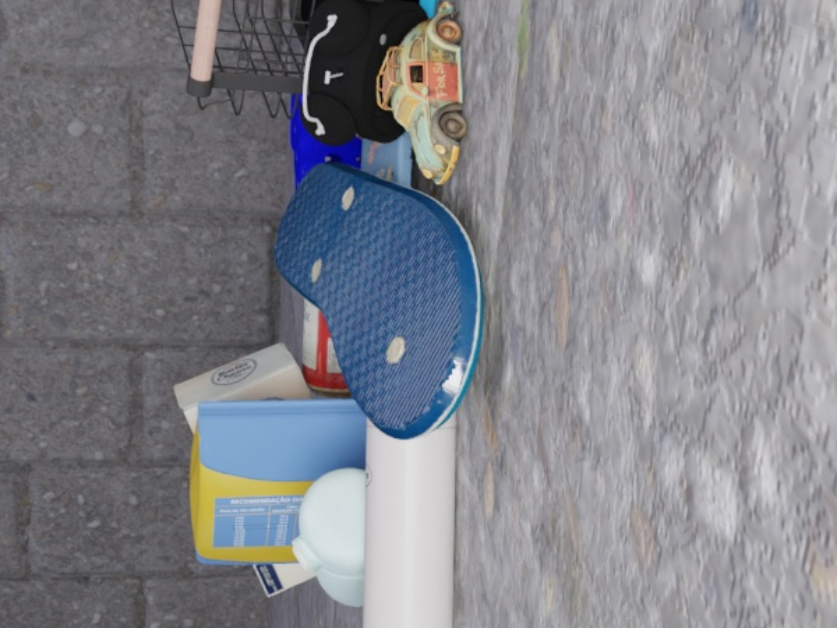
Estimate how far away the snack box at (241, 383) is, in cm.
112.5
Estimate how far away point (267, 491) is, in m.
0.93
